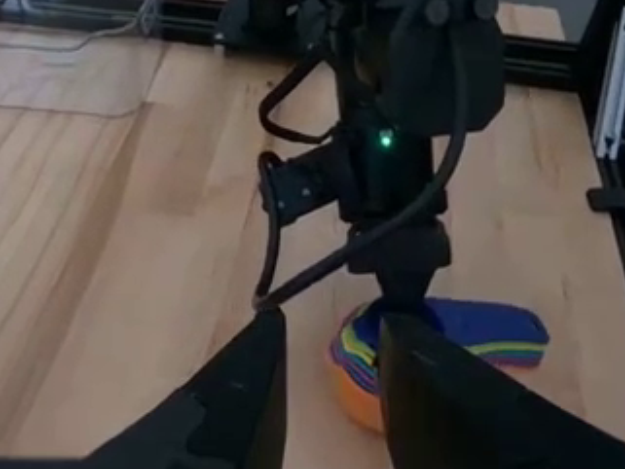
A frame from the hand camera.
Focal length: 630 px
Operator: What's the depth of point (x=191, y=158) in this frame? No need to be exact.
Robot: I'd estimate 0.62 meters.
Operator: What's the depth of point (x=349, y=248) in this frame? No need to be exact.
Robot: I'd estimate 0.35 meters.
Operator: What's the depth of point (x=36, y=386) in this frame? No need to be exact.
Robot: I'd estimate 0.45 meters.
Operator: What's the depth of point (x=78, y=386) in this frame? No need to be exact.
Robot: I'd estimate 0.45 meters.
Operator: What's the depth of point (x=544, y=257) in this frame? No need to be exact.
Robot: I'd estimate 0.57 meters.
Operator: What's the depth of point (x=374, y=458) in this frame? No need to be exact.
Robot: I'd estimate 0.43 meters.
